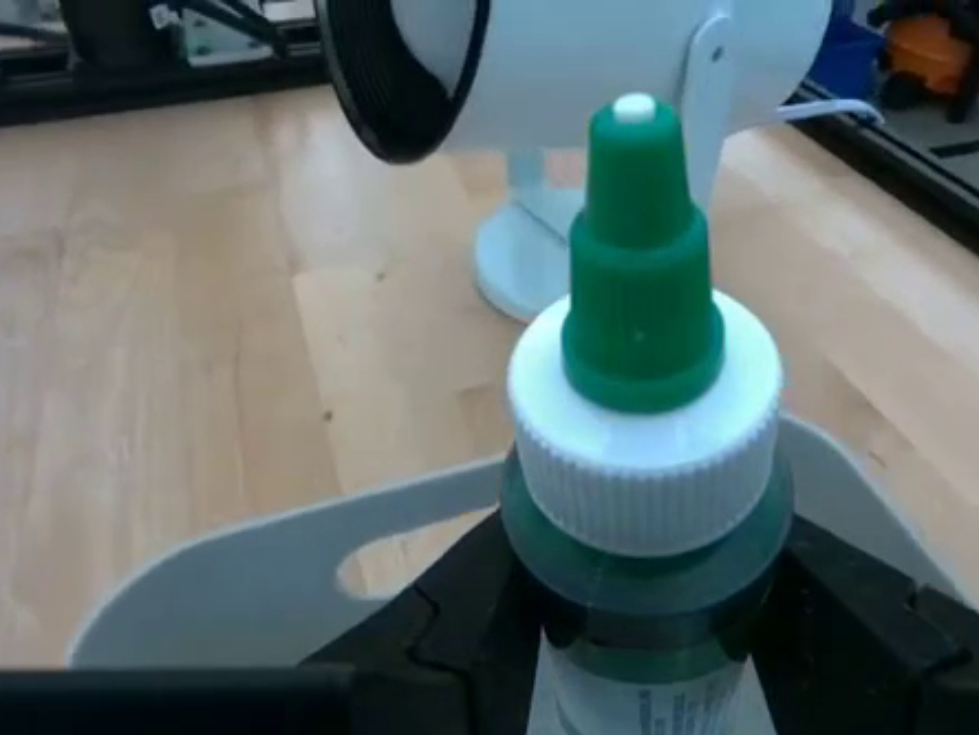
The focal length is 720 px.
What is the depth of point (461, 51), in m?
0.219
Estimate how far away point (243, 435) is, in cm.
25.0
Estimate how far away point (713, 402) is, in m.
0.071
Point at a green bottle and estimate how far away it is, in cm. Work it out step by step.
Location: (647, 482)
Opposite edges: (517, 442), (775, 442)
Span in the image = 775 - 517 = 258 px
Real span ≈ 2.6 cm
Depth = focal length * real span / span in the image = 720 * 2.6 / 258 = 7.3 cm
